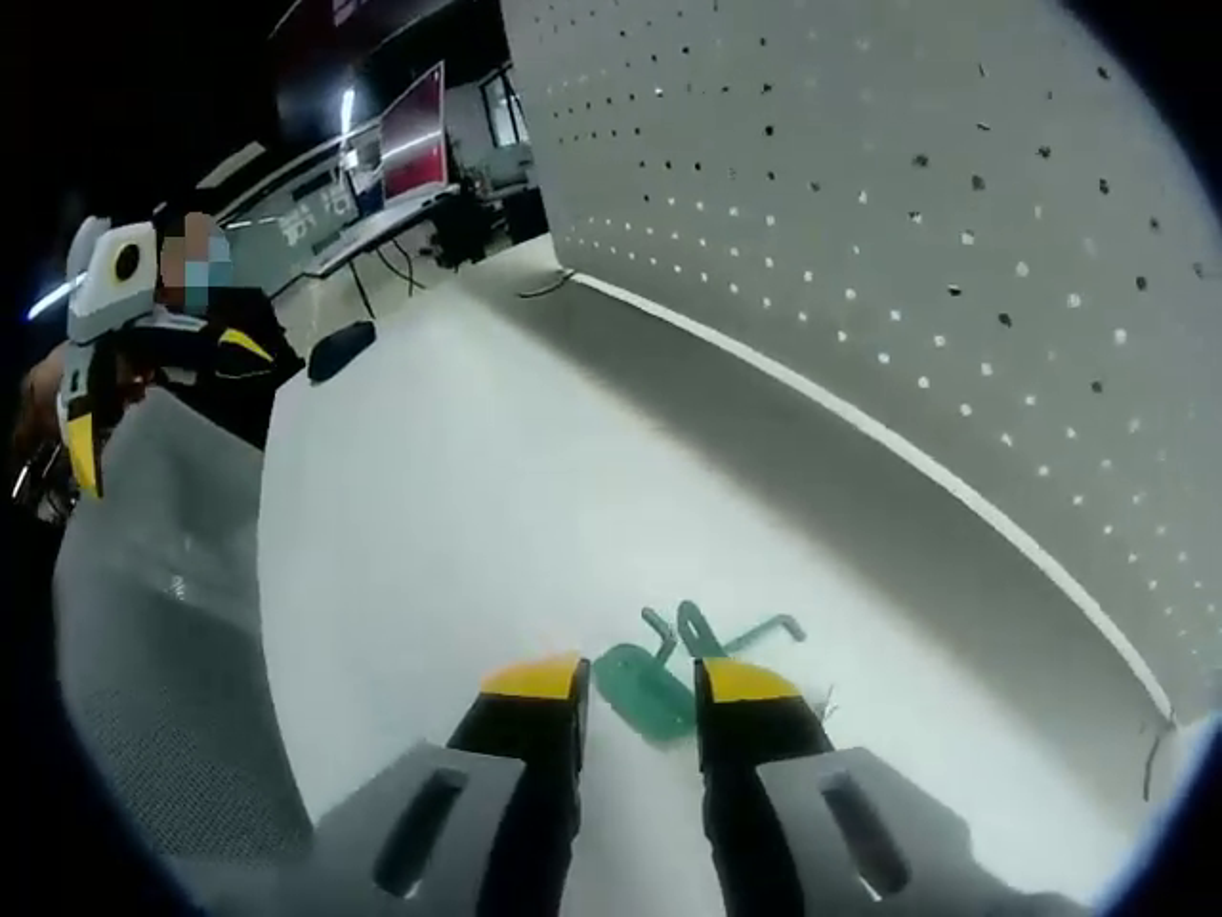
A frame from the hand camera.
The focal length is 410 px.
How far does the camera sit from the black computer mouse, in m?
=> Around 0.356 m.
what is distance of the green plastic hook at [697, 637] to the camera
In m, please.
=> Around 0.147 m.
